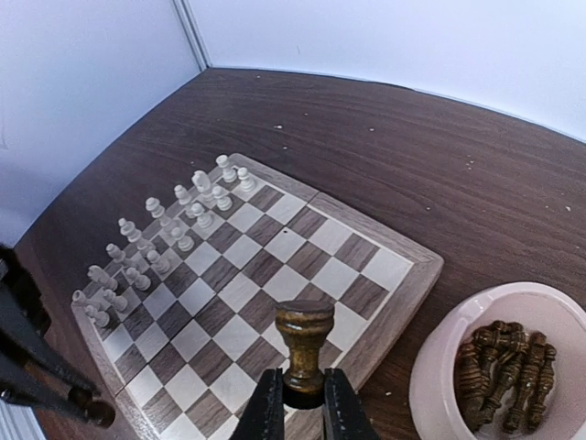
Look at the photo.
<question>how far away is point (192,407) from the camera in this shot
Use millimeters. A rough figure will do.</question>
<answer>204 millimetres</answer>
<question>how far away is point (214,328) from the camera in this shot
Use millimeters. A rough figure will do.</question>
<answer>246 millimetres</answer>
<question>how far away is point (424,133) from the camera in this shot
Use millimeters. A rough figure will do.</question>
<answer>389 millimetres</answer>
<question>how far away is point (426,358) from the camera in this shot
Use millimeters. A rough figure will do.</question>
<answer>196 millimetres</answer>
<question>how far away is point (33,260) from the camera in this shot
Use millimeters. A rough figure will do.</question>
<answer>391 millimetres</answer>
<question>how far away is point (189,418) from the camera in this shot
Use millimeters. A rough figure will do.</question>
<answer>198 millimetres</answer>
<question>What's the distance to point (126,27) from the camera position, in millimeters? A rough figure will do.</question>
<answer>536 millimetres</answer>
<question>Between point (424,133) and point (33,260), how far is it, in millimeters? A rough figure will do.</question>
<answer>648 millimetres</answer>
